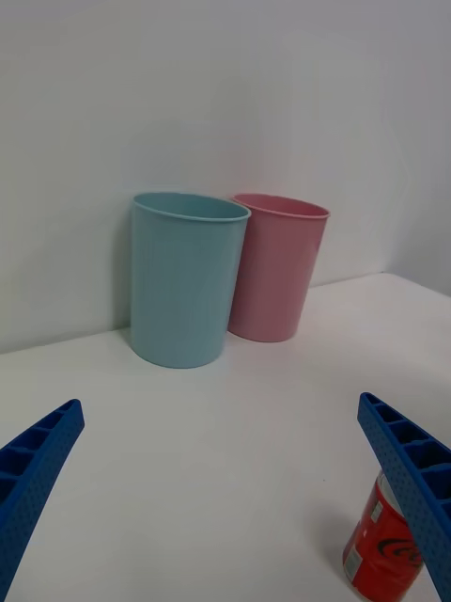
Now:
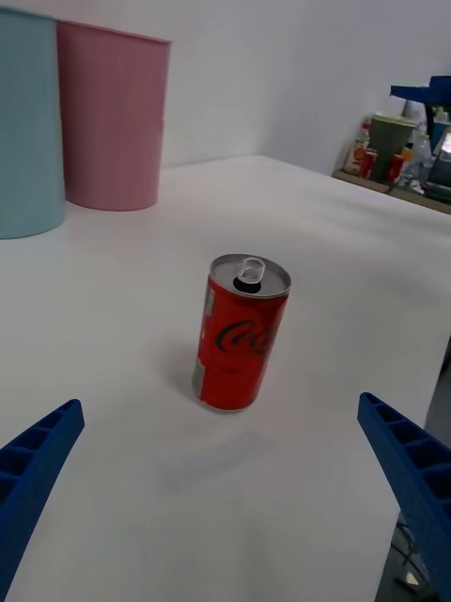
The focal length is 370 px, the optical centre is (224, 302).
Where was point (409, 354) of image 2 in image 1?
out of view
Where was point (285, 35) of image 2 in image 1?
[425, 172]
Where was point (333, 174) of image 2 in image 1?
out of view
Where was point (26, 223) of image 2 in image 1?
[200, 357]
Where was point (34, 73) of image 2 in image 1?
[231, 256]
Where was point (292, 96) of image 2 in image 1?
[427, 219]
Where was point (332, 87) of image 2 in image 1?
out of view
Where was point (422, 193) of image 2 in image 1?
out of view
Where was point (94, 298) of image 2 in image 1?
[254, 445]
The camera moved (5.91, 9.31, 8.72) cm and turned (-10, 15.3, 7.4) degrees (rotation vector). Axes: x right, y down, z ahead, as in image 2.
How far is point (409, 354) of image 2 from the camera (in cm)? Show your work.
Same point in image 1: out of view, so can't triangulate
Estimated depth ≈ 36.3 cm
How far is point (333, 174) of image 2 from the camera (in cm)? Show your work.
Same point in image 1: out of view, so can't triangulate
Estimated depth ≈ 157.3 cm
